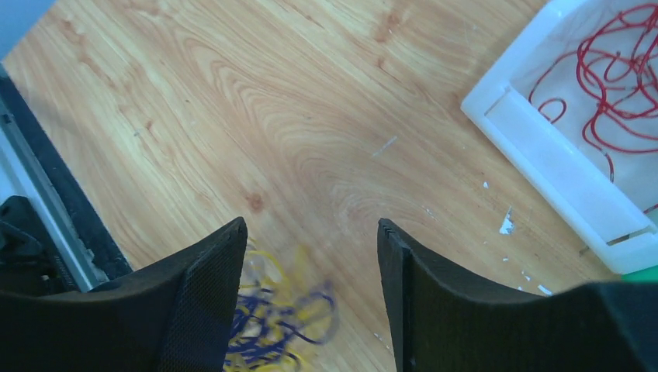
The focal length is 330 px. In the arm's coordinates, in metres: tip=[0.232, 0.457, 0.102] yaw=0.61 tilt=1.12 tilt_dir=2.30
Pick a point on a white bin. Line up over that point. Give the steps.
White bin: pixel (601, 205)
Spot straight below the gripper: (349, 241)
Gap right in the image ≈ 0.134 m
Gap up in the image ≈ 0.011 m
Image right, in the arm's axes = (cos(yaw), sin(yaw)) = (cos(0.61), sin(0.61)) = (0.820, 0.573)
Image up, in the arm's axes = (-sin(yaw), cos(yaw)) = (-0.573, 0.820)
Move = gap right · image right + gap up · image up = 0.134 · (0.820, 0.573) + 0.011 · (-0.573, 0.820) = (0.104, 0.086) m
New position = tip + move = (0.232, 0.457) + (0.104, 0.086) = (0.336, 0.543) m
Distance to move = √(0.104² + 0.086²) = 0.135 m
Lined up to begin with (within 0.02 m)? 0.135 ≥ 0.02, so no
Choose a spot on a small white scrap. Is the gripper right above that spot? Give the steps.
Small white scrap: pixel (506, 230)
Spot straight below the gripper: (349, 241)
Gap right in the image ≈ 0.100 m
Gap up in the image ≈ 0.005 m
Image right, in the arm's axes = (cos(yaw), sin(yaw)) = (cos(0.61), sin(0.61)) = (0.820, 0.573)
Image up, in the arm's axes = (-sin(yaw), cos(yaw)) = (-0.573, 0.820)
Move = gap right · image right + gap up · image up = 0.100 · (0.820, 0.573) + 0.005 · (-0.573, 0.820) = (0.079, 0.061) m
New position = tip + move = (0.232, 0.457) + (0.079, 0.061) = (0.311, 0.518) m
Distance to move = √(0.079² + 0.061²) = 0.100 m
Lined up (within 0.02 m)? 0.100 ≥ 0.02, so no
